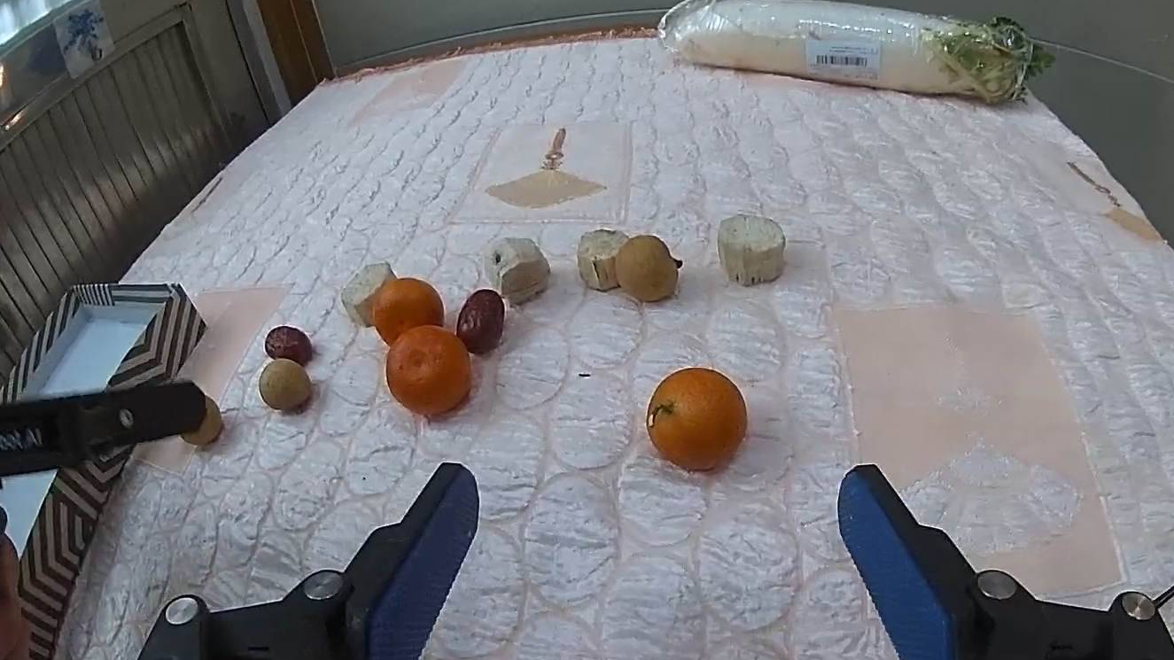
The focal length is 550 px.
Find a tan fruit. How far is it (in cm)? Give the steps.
Pixel: (647, 269)
Opposite edges: (648, 236), (648, 302)
Apparent span = 302 − 236 = 66 px
Real span ≈ 2.8 cm
Depth = focal length × real span ÷ apparent span = 550 × 2.8 ÷ 66 = 23.3 cm
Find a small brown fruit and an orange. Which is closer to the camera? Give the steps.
Small brown fruit: pixel (479, 321), depth ≈ 21.6 cm
Orange: pixel (696, 417), depth ≈ 16.1 cm
Compare the depths: 16.1 < 21.6
Closer: orange
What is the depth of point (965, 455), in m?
0.166
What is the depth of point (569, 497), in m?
0.173
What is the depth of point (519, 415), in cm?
19.8
